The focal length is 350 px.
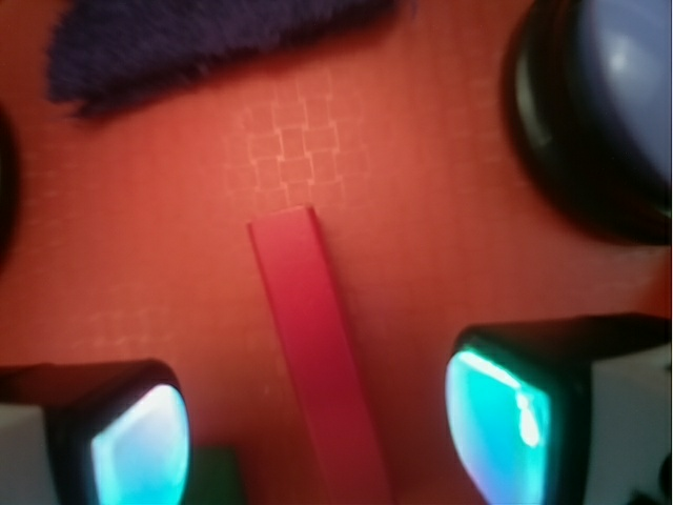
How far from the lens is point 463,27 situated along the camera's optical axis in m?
0.099

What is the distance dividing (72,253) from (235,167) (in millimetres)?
60

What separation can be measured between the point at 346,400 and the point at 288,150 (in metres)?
0.070

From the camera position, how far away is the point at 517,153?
99mm

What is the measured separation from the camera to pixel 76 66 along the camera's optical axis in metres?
0.092

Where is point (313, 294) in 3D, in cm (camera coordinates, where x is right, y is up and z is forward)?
(-0.1, -0.8, 7.6)

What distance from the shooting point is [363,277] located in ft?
0.332

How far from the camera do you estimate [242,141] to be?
103mm

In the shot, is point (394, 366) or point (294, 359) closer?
point (294, 359)

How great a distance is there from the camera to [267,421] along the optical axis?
0.103 m

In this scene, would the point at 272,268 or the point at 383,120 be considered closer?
the point at 272,268

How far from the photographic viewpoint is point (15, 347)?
0.109m

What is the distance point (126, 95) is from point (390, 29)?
82 millimetres

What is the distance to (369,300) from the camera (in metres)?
0.101

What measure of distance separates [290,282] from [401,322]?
4.1 cm

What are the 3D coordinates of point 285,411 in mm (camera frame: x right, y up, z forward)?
(-10, -46, 103)

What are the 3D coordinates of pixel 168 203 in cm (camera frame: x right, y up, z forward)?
(-4.6, 1.6, 10.5)

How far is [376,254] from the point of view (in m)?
0.101

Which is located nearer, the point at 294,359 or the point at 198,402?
the point at 294,359

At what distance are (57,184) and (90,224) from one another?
0.73 inches

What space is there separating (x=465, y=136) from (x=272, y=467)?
11.4 centimetres
